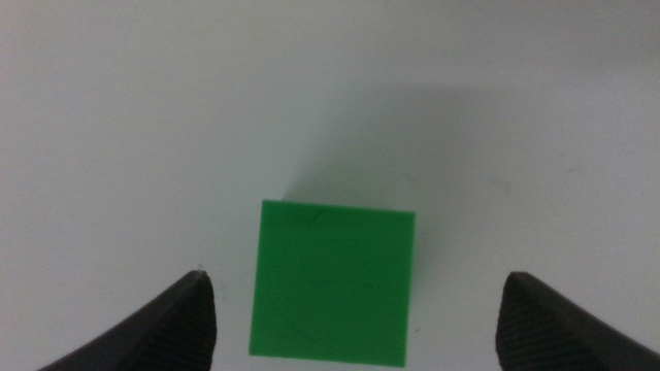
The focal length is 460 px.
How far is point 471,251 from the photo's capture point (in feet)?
0.639

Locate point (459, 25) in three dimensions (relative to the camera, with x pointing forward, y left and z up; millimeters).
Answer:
(202, -59, 70)

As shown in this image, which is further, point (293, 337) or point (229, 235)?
point (229, 235)

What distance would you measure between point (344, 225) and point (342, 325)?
0.102 ft

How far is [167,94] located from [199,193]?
4.4 cm

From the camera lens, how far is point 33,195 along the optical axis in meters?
0.194

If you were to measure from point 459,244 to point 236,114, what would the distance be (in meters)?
0.108

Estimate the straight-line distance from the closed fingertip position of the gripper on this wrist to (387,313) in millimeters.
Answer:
32

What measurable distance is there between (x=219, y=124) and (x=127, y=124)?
0.038 meters

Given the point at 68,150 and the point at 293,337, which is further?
the point at 68,150

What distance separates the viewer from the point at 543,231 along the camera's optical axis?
7.69 inches

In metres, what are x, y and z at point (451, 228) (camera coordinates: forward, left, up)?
(0.195, -0.054, -0.017)

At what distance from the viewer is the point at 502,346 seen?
0.116 m

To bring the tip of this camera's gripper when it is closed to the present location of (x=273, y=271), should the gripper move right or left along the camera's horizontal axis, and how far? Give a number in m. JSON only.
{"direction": "left", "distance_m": 0.023}

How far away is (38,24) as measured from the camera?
19.8 centimetres

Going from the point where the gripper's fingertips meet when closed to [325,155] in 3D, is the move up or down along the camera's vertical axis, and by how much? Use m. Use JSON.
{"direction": "up", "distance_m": 0.046}

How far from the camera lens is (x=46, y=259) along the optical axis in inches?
7.59

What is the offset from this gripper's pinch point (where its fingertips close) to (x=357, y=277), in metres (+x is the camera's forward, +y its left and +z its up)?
(0.027, -0.003, 0.004)

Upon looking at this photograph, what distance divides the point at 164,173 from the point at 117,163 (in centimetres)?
2.0

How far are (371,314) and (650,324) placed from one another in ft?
0.427

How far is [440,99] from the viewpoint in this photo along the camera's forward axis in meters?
0.199

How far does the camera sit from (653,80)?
0.200 metres

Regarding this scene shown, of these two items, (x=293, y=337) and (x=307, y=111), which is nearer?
(x=293, y=337)

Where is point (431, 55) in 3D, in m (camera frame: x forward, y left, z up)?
(0.200, -0.047, 0.057)

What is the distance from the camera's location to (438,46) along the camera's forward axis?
201 millimetres
